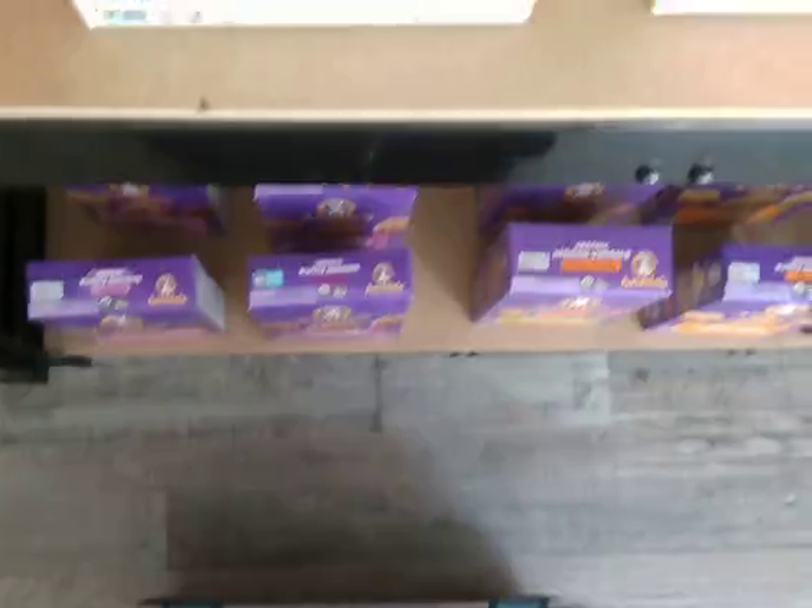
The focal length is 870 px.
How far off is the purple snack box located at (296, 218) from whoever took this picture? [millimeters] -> 792mm.
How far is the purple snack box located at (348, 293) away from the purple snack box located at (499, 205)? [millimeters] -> 188mm.
